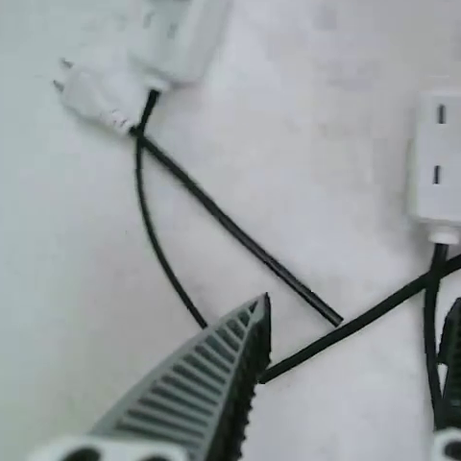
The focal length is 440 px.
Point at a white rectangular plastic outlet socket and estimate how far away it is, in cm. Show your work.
Location: (454, 154)
Edge pixels: (445, 224), (456, 92)
Apparent span = √((456 − 445)² + (224 − 92)²) = 132 px
Actual span ≈ 4.8 cm
Depth = focal length × actual span ÷ apparent span = 440 × 4.8 ÷ 132 = 16.0 cm
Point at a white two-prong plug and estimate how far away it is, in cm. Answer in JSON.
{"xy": [93, 90], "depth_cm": 18.9}
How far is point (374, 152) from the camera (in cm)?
17.0
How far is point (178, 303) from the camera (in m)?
0.20
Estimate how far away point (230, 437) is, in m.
0.09
